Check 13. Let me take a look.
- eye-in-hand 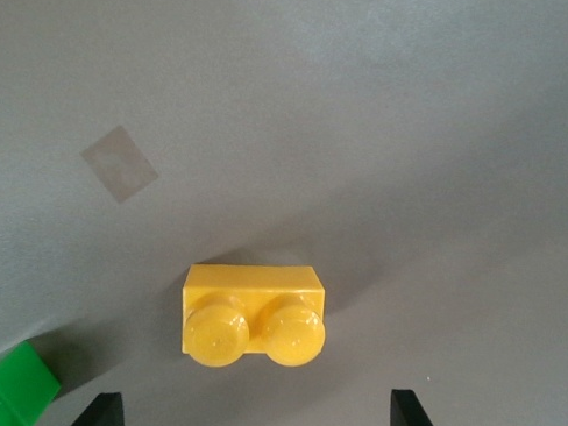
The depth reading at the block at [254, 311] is 19.8 centimeters.
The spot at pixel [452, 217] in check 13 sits 23.8 centimeters from the camera.
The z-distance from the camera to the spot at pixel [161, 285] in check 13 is 22.5 centimeters.
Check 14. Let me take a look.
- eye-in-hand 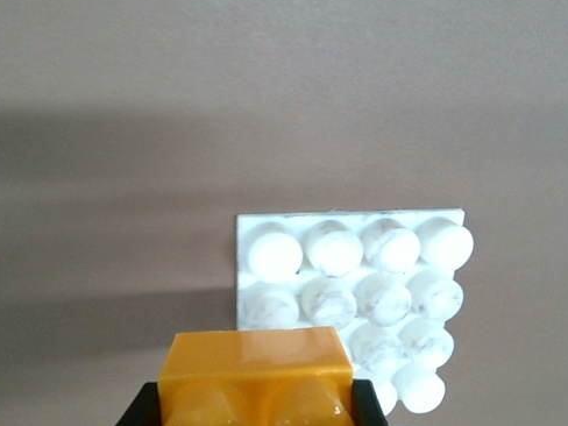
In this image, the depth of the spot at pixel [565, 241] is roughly 28.5 centimeters.
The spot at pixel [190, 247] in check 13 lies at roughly 22.4 centimeters from the camera.
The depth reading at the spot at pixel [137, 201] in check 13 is 21.8 centimeters.
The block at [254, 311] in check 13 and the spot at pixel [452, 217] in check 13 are 11.7 centimeters apart.
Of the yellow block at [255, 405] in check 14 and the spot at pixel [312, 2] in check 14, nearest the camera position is the yellow block at [255, 405] in check 14.
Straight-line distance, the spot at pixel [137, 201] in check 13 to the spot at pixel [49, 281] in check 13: 5.8 centimeters.
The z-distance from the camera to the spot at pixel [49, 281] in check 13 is 21.8 centimeters.
